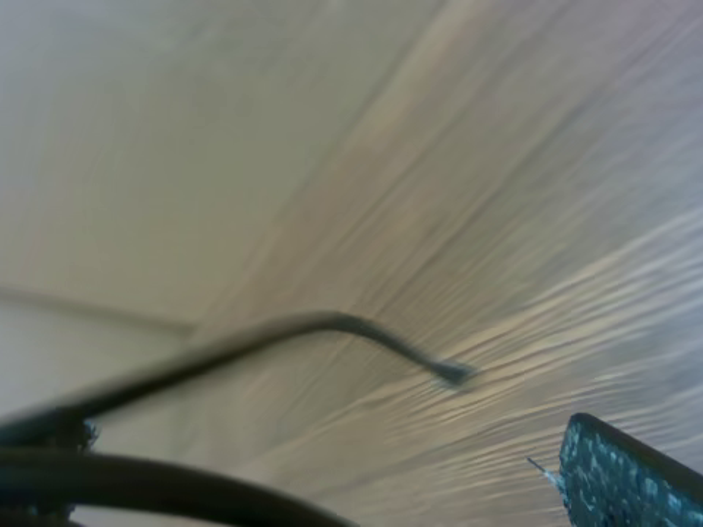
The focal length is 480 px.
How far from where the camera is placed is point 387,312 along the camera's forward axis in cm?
49.6

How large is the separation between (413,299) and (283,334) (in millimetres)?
288

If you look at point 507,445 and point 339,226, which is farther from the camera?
point 339,226

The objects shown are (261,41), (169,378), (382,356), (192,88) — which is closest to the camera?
(382,356)

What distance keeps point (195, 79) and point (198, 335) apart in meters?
0.643

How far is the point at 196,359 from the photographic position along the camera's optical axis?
1041 mm

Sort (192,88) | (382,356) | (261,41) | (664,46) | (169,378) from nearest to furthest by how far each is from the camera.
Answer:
1. (664,46)
2. (382,356)
3. (261,41)
4. (192,88)
5. (169,378)

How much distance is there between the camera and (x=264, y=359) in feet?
2.418

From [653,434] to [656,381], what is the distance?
0.028m

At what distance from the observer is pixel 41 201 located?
0.726 m

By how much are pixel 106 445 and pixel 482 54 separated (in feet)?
3.125

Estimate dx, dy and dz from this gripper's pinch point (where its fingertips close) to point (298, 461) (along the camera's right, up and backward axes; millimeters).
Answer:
(-62, -208, -483)

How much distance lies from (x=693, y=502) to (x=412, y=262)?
416 millimetres

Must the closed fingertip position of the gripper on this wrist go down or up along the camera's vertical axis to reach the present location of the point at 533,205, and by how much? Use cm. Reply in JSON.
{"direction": "up", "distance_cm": 7.9}

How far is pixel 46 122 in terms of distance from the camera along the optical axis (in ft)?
2.012

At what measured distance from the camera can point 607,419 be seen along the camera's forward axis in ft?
0.942

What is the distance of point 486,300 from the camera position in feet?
1.268

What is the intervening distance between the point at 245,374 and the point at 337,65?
501mm

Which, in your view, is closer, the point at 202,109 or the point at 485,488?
the point at 485,488

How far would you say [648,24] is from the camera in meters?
0.323

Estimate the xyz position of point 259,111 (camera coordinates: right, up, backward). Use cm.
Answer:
(-12.4, 20.5, -63.8)

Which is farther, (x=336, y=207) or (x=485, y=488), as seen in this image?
(x=336, y=207)

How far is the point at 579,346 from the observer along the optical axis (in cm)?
31.2

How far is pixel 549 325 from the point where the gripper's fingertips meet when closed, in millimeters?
277

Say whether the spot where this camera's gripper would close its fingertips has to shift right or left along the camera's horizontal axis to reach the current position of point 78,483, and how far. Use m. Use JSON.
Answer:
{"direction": "left", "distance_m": 0.045}

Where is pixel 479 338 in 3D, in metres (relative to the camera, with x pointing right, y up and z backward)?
(0.102, -0.060, -0.383)

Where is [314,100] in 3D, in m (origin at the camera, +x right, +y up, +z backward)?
(-0.050, 0.218, -0.632)
